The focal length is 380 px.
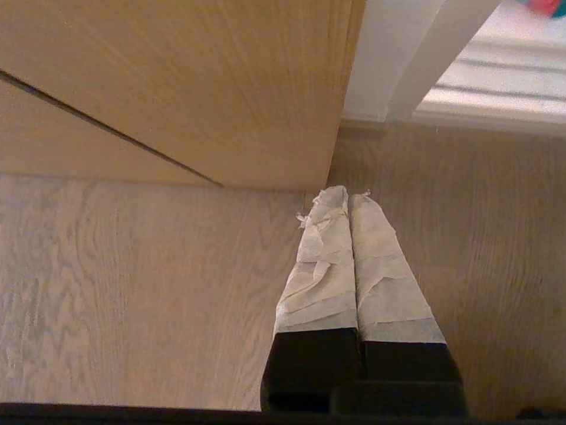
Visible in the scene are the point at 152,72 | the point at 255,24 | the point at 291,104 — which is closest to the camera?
the point at 255,24

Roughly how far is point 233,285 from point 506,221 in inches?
17.02

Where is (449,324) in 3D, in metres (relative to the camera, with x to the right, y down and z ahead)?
(0.256, 0.172, 0.566)

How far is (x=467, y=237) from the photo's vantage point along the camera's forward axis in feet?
1.87

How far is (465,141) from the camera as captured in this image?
0.58 meters

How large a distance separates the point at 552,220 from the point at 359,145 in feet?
1.05

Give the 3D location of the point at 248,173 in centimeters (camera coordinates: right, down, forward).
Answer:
(-3.7, -4.3, 43.1)

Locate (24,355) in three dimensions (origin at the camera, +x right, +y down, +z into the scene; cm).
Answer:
(-40.2, 22.3, 61.7)

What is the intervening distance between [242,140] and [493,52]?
439mm

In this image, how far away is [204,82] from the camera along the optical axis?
0.16m

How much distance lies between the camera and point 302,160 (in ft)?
1.08

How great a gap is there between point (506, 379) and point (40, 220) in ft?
2.51

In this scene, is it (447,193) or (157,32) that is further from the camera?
(447,193)

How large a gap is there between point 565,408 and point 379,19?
24.58 inches

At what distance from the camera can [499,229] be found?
0.57 meters

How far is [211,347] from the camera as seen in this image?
592 mm

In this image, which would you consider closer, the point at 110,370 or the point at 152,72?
the point at 152,72

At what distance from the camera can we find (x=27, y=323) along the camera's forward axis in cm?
61.9

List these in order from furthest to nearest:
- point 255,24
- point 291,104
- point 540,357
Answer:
point 540,357 → point 291,104 → point 255,24

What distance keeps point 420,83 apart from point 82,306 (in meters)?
0.58

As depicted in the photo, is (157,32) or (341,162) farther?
(341,162)

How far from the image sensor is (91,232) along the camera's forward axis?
618 mm

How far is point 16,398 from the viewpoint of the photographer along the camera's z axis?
2.017 feet
